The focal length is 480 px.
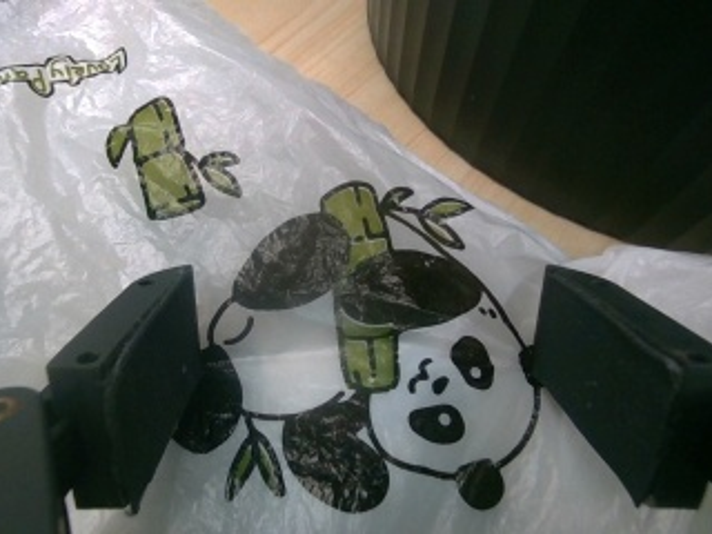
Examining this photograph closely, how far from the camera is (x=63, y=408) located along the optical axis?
0.061 m

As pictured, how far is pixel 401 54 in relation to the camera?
14.5 cm

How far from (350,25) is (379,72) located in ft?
0.085

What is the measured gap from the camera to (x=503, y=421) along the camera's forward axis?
10.0cm

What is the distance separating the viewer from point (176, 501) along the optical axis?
0.294 ft

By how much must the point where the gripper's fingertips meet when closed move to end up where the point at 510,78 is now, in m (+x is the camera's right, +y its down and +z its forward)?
(0.037, -0.054, 0.007)

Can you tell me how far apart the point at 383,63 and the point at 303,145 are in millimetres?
48

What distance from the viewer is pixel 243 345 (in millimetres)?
102

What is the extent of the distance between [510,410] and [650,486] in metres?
0.029

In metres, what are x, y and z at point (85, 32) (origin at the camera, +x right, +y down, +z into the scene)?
(-0.086, -0.074, 0.146)

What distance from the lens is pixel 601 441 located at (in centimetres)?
7.9

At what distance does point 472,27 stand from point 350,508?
11.1 centimetres

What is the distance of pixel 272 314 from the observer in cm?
11.7

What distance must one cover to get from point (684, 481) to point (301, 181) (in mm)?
100

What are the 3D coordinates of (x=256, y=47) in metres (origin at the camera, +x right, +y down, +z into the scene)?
(-0.033, -0.073, 0.157)

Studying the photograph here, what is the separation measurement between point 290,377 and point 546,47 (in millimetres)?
94

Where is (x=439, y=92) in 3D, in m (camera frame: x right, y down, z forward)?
(0.024, -0.050, 0.139)

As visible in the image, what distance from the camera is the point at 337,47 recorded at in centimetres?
16.5

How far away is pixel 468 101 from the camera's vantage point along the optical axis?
0.134m
